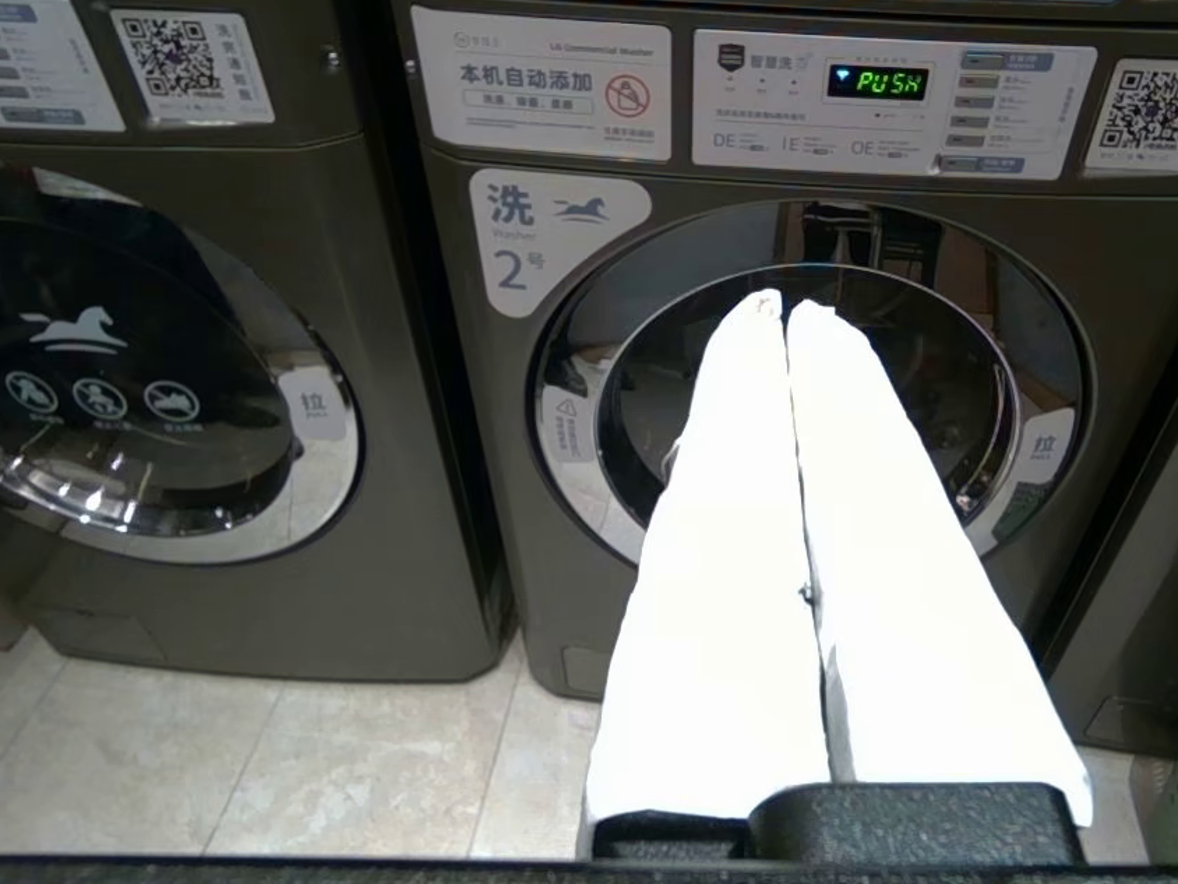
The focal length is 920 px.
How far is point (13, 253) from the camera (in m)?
0.845
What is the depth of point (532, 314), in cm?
82.9
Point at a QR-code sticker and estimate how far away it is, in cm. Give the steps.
Position in the image: (187, 48)
Edges: (194, 13), (194, 120)
Size in the image = 120 - 13 = 107 px
Actual size: about 8.3 cm
Depth = focal length * actual size / size in the image = 920 * 8.3 / 107 = 71.4 cm
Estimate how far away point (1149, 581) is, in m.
1.020
